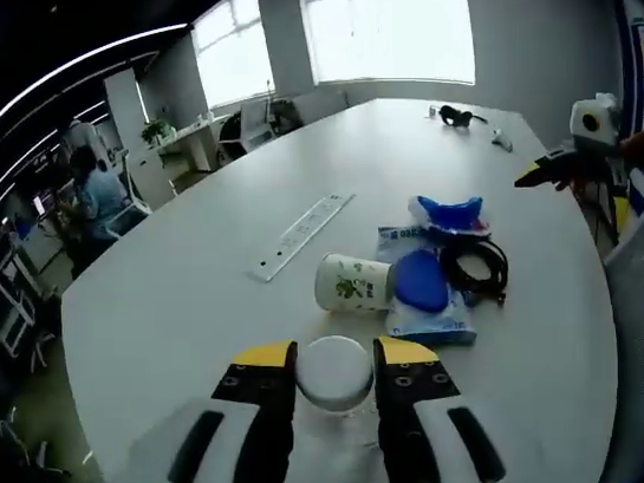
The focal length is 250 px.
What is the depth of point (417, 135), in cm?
85.6
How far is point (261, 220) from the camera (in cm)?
53.0
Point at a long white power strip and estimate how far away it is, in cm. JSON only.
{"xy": [267, 265], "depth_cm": 41.1}
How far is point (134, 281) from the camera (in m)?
0.428
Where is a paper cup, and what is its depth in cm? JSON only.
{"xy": [351, 285], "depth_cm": 27.2}
